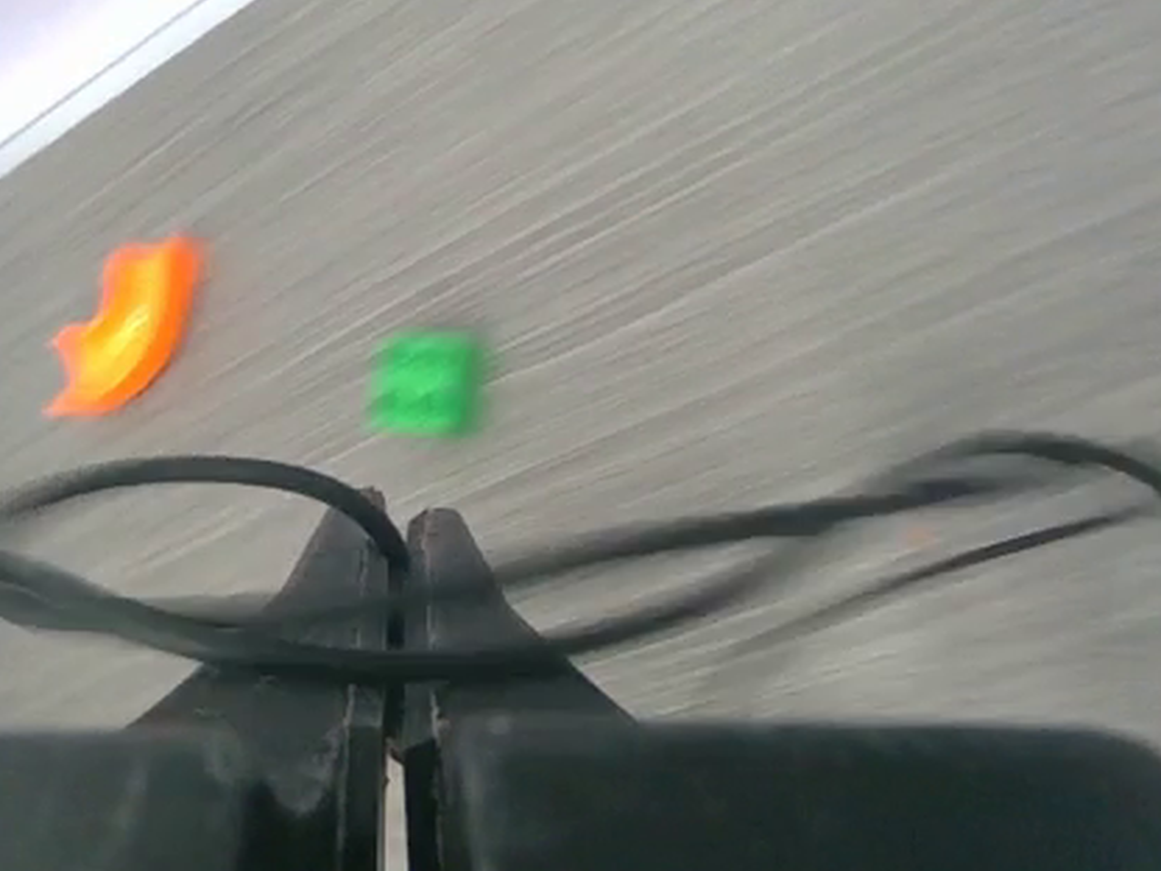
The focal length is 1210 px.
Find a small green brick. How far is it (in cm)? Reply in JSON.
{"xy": [425, 369], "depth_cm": 40.1}
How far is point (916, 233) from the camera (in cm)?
34.1
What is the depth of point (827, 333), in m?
0.350
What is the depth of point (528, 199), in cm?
41.3
